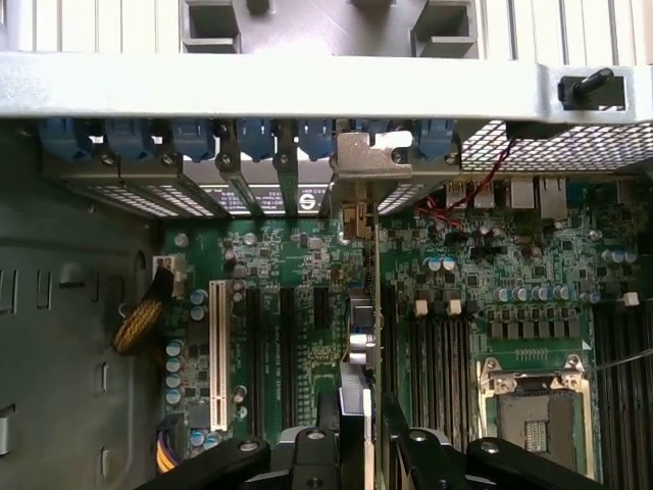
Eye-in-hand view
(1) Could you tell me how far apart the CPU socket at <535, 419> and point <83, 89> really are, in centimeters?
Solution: About 28.9 centimeters.
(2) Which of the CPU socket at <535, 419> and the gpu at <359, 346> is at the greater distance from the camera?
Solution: The CPU socket lies farther out.
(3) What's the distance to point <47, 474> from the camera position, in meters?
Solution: Close to 0.141 meters.
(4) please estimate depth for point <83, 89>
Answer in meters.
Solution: 0.098 meters, roughly.
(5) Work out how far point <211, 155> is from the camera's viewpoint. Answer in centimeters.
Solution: About 13.8 centimeters.
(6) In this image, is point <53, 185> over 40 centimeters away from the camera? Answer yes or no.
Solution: No.
